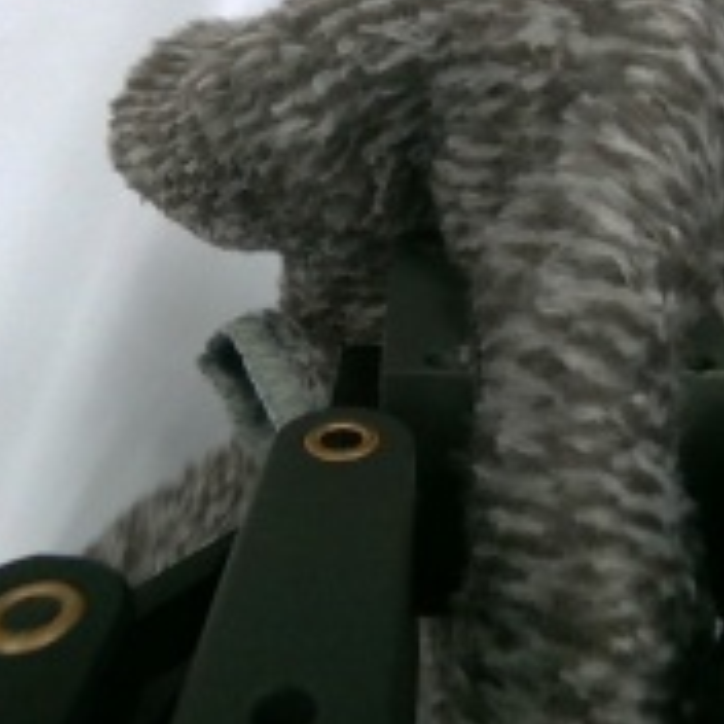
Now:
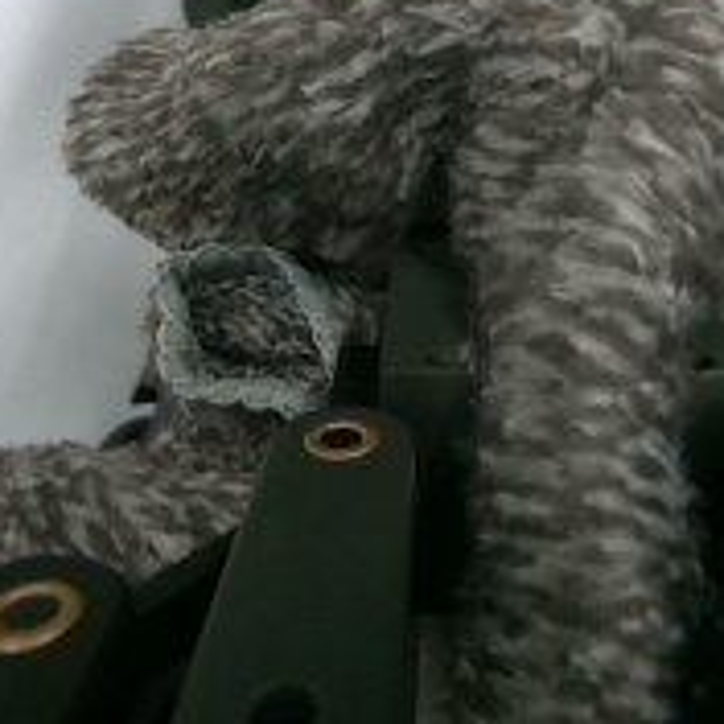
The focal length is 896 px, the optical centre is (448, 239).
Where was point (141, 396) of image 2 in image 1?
hidden
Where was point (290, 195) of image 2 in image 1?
moved
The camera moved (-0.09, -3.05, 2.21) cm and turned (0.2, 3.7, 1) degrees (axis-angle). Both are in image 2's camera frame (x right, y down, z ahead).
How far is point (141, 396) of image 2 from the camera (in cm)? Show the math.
In image 1: hidden, so can't triangulate
Estimated depth ≈ 17.2 cm
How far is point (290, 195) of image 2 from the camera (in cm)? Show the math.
In image 1: it moved, so can't triangulate
Estimated depth ≈ 9.6 cm
